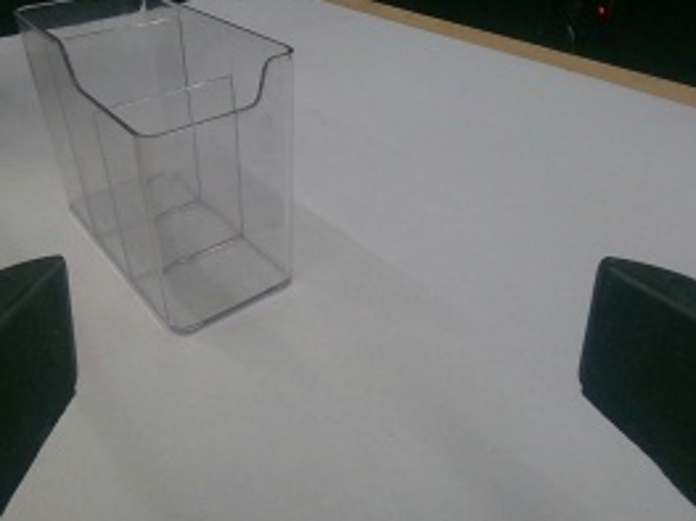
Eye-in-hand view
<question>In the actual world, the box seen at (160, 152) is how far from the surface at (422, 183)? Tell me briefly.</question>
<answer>approx 186 mm</answer>
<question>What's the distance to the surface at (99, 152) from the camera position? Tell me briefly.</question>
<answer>The surface at (99, 152) sits about 202 mm away.</answer>
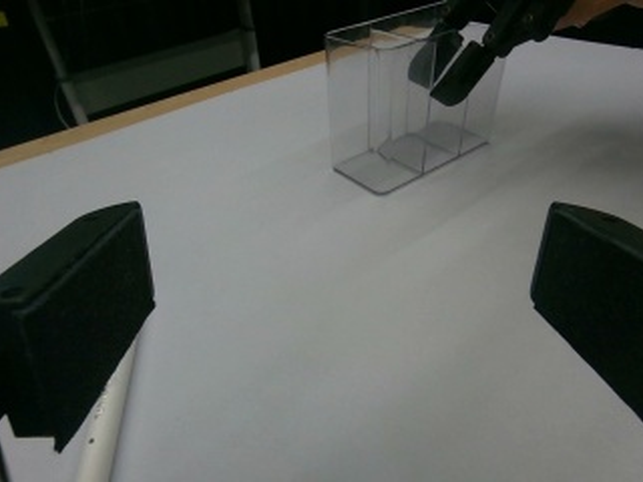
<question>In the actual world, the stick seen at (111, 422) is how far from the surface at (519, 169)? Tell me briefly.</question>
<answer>approx 317 mm</answer>
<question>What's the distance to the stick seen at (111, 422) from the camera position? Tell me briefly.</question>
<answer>The stick seen at (111, 422) sits about 188 mm away.</answer>
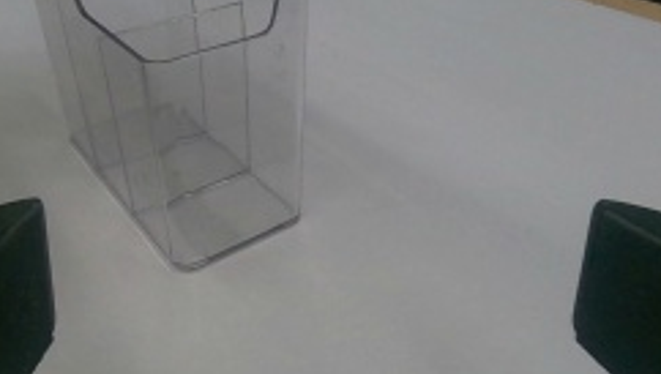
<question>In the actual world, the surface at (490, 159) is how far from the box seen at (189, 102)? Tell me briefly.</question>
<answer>approx 167 mm</answer>
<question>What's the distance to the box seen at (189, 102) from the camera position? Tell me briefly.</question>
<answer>The box seen at (189, 102) sits about 182 mm away.</answer>
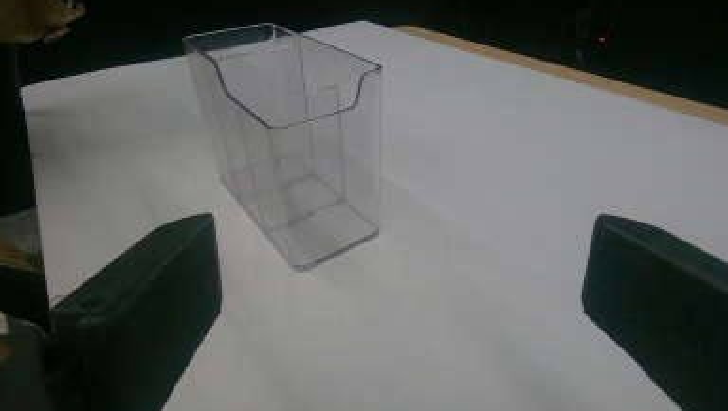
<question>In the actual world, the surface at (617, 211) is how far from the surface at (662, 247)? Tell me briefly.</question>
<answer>approx 227 mm</answer>
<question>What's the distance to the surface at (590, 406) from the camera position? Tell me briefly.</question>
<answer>The surface at (590, 406) sits about 166 mm away.</answer>
